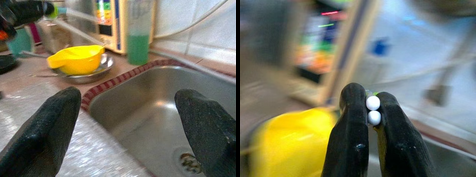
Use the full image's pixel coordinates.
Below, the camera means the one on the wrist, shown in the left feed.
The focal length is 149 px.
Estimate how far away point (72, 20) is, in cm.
46.2
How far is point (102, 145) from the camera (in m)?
0.167
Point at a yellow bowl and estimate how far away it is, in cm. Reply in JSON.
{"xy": [76, 59], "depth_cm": 31.4}
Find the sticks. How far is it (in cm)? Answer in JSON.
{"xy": [81, 14], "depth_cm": 44.9}
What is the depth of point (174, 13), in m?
0.465
